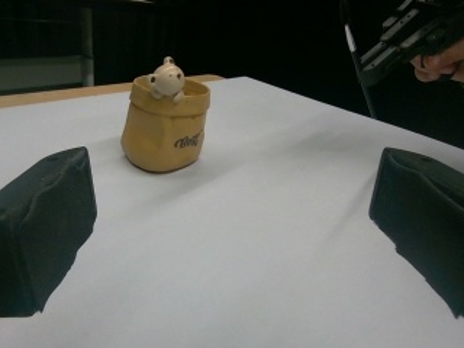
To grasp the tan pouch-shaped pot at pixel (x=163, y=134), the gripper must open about 7 cm.
